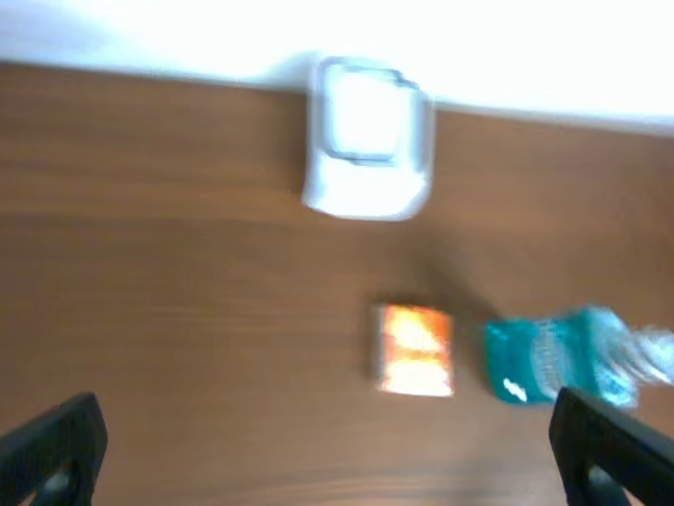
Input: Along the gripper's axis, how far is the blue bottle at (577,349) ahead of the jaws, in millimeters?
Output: Roughly 198 mm.
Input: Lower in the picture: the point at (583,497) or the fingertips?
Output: The point at (583,497) is lower in the picture.
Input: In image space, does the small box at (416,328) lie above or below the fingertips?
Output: In the 2D image, the small box at (416,328) is above the fingertips.
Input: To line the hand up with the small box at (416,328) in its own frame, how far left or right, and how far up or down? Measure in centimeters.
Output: It's 7.5 cm right and 16.5 cm down in the gripper's frame.
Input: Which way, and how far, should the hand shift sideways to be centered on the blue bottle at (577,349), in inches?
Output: Estimate: 7.1 in right.
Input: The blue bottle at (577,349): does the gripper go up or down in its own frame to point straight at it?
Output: Go down.
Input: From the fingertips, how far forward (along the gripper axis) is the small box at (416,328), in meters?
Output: The small box at (416,328) is 0.264 m ahead.
